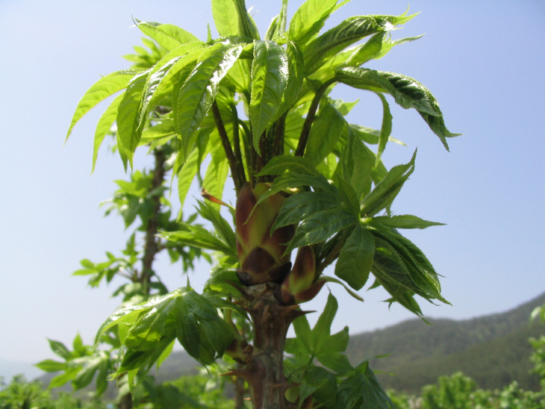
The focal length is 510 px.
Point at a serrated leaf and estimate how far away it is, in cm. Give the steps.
Location: (201, 91)
Edge pixels: (182, 151), (224, 46)
Span in the image = √((224 - 182)² + (151 - 46)²) = 113 px
True span ≈ 5.6 cm
Depth = focal length × true span / span in the image = 510 × 5.6 / 113 = 25.3 cm
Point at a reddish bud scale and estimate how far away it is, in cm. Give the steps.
Location: (260, 237)
Edge pixels: (255, 186), (265, 282)
Span in the image = √((265 - 255)² + (282 - 186)²) = 97 px
True span ≈ 5.8 cm
Depth = focal length × true span / span in the image = 510 × 5.8 / 97 = 30.5 cm
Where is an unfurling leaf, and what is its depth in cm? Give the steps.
Location: (267, 86)
Edge pixels: (258, 153), (272, 42)
Span in the image = √((272 - 258)² + (153 - 42)²) = 112 px
True span ≈ 5.5 cm
Depth = focal length × true span / span in the image = 510 × 5.5 / 112 = 25.0 cm
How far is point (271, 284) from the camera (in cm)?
30.9
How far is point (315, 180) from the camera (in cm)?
29.0
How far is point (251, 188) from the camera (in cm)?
31.6
